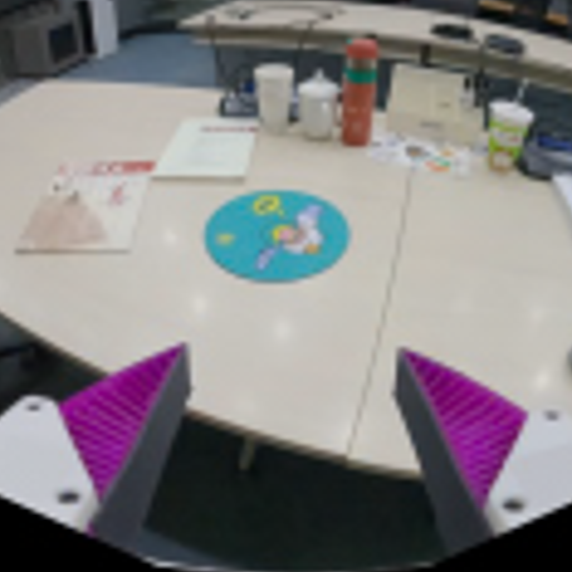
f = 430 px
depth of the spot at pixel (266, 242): 25.0 inches
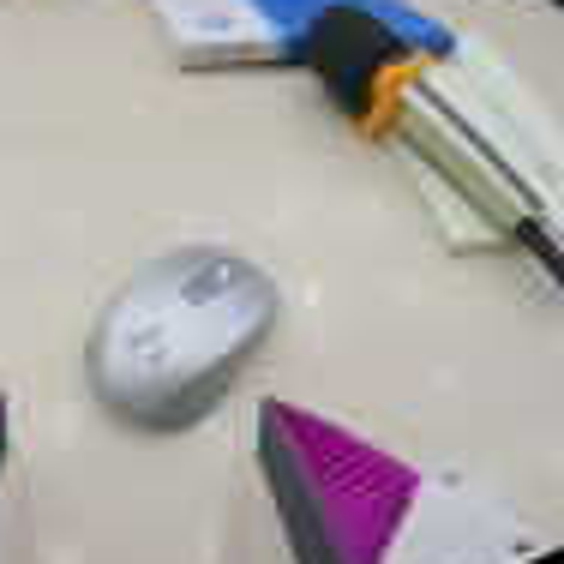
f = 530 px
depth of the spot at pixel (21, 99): 13.3 inches
